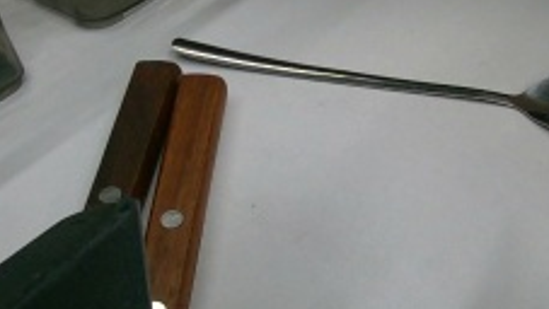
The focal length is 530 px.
- Find the distance between the knife handles at pixel (170,165) and the camera. [cm]
- Close to 16.3 centimetres.
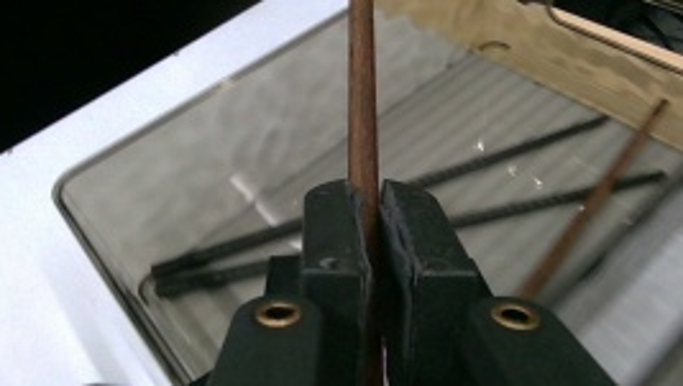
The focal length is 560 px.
- Find the distance between the surface at (633,108) and the camera. [cm]
- Close to 28.8 centimetres.
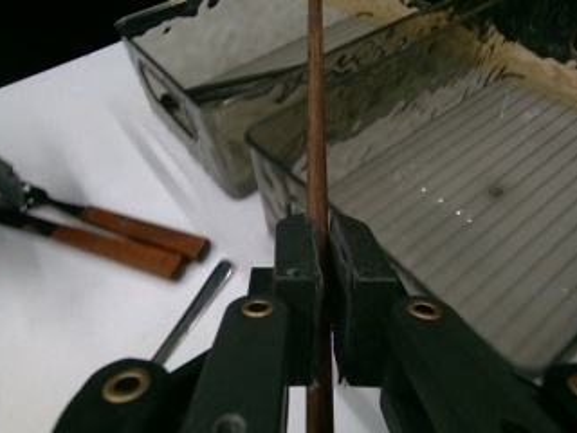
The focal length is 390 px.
- Find the distance between the surface at (186,64) and the camera. [cm]
- Close to 34.5 centimetres.
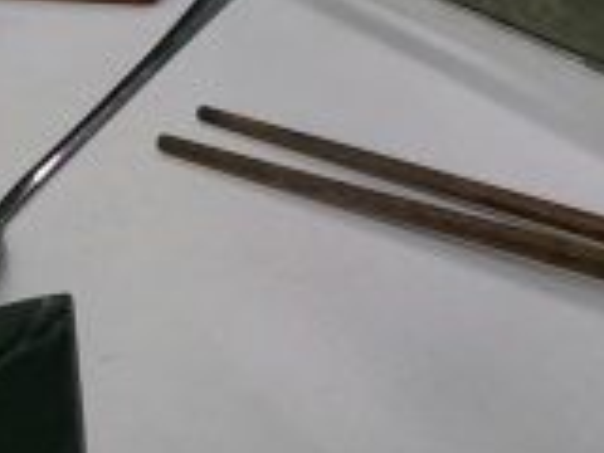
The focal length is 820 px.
- Find the distance between the surface at (81,247) and the camera. [cm]
- Close to 21.2 centimetres.
